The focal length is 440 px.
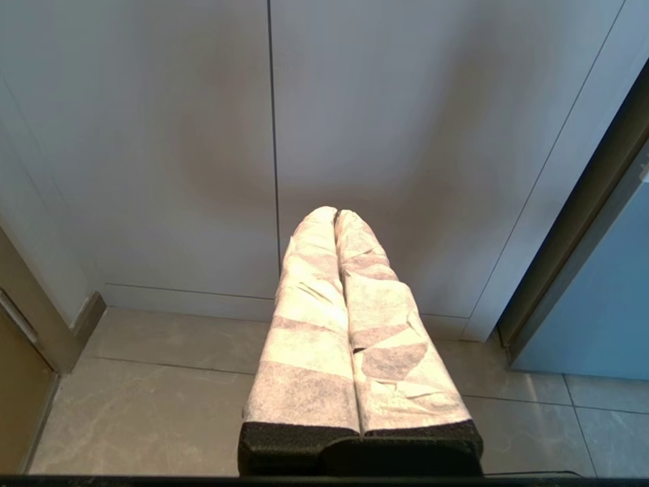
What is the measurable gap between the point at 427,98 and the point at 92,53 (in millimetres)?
513

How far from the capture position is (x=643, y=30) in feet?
2.00

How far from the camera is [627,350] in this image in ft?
3.29

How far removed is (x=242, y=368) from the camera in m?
1.06

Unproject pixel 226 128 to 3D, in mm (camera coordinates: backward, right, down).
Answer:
(-736, -168, -195)

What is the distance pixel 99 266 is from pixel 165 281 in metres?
0.16

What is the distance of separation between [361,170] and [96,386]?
791 millimetres

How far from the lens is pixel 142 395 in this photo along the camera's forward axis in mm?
995

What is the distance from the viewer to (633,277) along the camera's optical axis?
827 mm

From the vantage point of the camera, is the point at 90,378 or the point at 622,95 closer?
the point at 622,95

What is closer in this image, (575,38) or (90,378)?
(575,38)

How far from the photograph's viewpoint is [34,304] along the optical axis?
2.728 ft

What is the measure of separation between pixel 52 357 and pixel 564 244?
42.68 inches

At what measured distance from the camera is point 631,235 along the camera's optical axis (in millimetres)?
752

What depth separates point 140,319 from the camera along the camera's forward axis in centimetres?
114.1

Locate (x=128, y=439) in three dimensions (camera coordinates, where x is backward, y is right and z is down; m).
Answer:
(-0.922, -0.427, 0.426)

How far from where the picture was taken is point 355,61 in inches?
25.52

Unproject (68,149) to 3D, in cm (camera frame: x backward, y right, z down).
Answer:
(-77.2, -46.8, -17.2)

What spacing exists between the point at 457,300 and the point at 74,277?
900 mm

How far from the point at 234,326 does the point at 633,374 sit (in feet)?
3.19
